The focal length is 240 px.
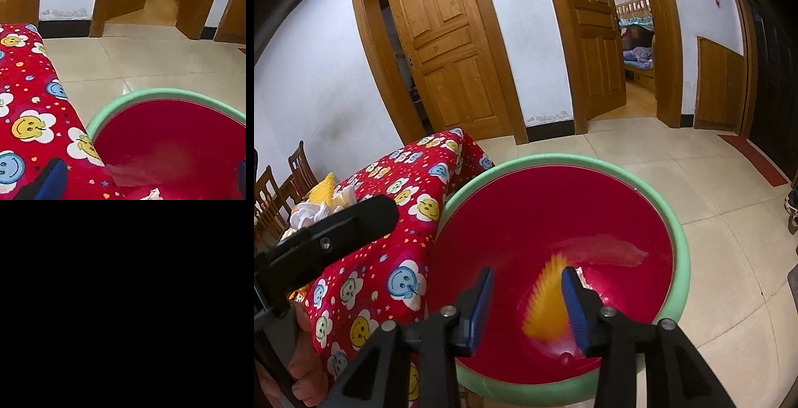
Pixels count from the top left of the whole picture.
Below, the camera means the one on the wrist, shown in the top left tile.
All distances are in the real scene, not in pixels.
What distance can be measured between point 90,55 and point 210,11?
113.2cm

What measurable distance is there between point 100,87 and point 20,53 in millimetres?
902

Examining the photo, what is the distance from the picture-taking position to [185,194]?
1.304 feet

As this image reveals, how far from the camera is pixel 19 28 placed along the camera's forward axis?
1.042 ft

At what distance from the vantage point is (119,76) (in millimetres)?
1274

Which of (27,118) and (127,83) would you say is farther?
(127,83)

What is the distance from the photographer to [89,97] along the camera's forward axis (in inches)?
43.23

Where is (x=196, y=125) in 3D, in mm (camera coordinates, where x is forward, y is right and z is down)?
(312, 100, 35)

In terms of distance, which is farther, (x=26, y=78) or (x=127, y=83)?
(x=127, y=83)

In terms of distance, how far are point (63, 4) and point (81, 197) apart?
4.634ft

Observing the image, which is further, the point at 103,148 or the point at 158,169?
the point at 158,169

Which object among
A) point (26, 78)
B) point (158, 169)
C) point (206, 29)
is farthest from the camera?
point (206, 29)

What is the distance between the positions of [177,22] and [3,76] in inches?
81.46

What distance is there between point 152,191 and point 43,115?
0.30m

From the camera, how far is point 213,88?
1.36 m

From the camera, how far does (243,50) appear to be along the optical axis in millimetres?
2023

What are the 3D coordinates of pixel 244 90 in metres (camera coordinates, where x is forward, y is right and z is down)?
(1.427, 0.806, -0.062)

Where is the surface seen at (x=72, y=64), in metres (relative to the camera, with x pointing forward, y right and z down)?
(1.275, -0.281, -0.191)

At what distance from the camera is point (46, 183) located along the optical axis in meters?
0.10

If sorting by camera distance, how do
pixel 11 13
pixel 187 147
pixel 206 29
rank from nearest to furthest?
1. pixel 187 147
2. pixel 11 13
3. pixel 206 29

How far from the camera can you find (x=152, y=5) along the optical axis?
242.6 centimetres

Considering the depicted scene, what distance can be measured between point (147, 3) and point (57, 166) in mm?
2595

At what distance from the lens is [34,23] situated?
1.35m
